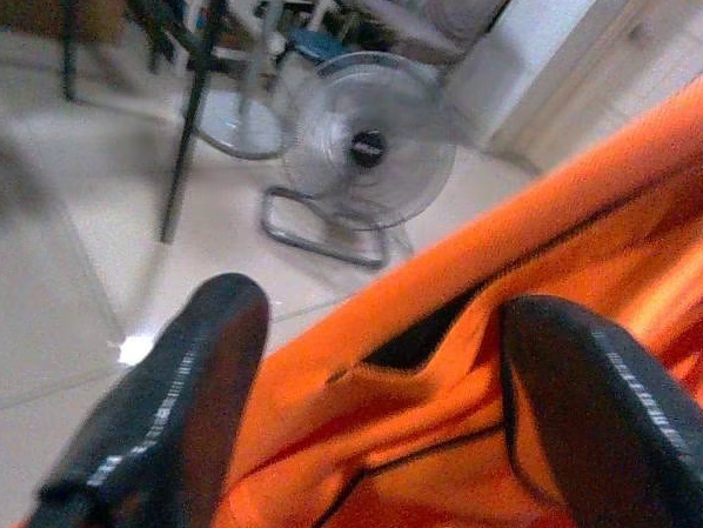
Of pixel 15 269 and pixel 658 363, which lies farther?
pixel 15 269

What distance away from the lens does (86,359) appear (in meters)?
0.866

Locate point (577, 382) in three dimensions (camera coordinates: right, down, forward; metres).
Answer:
(0.037, 0.019, 0.078)

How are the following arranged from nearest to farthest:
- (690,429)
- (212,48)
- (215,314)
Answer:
(690,429) → (215,314) → (212,48)

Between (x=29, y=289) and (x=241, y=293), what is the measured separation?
0.982 meters

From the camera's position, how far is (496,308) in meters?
0.105

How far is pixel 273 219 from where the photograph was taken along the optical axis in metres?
1.240

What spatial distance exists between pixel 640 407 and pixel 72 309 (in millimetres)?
1012

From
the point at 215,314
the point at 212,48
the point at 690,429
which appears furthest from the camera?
the point at 212,48

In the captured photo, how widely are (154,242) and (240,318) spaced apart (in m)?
1.023

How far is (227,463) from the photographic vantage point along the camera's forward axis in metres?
0.079

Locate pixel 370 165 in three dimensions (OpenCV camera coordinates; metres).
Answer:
(0.045, -0.237, 1.131)

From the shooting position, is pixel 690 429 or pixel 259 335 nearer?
pixel 690 429

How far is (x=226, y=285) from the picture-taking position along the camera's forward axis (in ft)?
0.316

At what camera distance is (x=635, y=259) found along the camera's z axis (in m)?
0.108

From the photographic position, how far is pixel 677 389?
0.221 feet

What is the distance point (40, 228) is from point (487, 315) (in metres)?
1.062

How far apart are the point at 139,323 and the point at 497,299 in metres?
0.945

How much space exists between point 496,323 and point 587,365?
0.120 ft

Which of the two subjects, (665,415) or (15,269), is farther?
(15,269)

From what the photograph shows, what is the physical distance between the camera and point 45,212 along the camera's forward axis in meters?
0.960

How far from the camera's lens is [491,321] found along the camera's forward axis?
11.2 cm

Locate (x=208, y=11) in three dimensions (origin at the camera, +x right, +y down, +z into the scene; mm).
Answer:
(-252, -445, 818)
